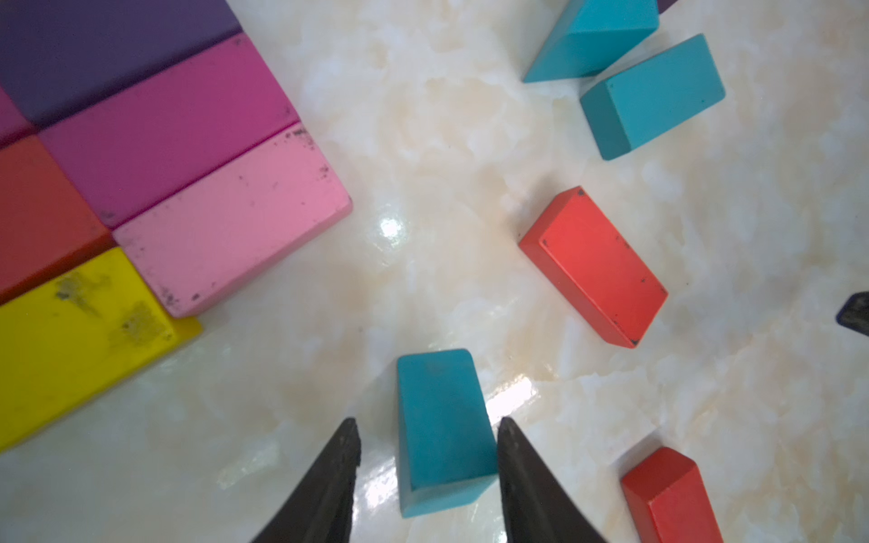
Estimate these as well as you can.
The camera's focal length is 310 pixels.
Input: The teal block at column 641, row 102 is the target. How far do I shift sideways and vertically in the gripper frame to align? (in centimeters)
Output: Right: 8.7 centimeters, then up: 8.7 centimeters.
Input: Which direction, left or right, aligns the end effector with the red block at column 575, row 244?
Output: Right.
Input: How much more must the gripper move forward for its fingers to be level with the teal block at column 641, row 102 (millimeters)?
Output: 78 millimeters.
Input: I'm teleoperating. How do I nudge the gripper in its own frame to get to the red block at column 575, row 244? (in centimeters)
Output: Right: 5.6 centimeters, then up: 4.1 centimeters, then forward: 4.6 centimeters.
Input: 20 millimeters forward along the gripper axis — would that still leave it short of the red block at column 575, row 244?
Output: Yes.
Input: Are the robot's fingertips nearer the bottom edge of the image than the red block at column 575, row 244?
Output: Yes.
